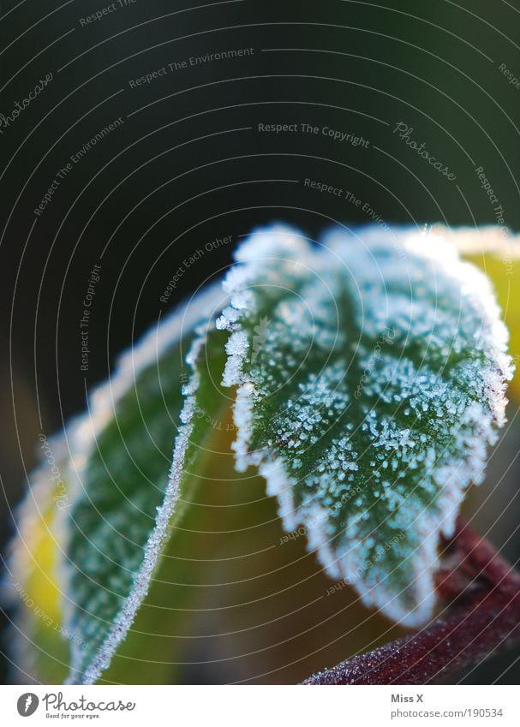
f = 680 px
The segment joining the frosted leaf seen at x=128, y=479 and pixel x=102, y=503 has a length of 4 millimetres.
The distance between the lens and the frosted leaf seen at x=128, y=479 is 69 millimetres.
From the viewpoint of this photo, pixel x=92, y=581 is 69 millimetres away.
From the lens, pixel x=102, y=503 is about 69 millimetres away.
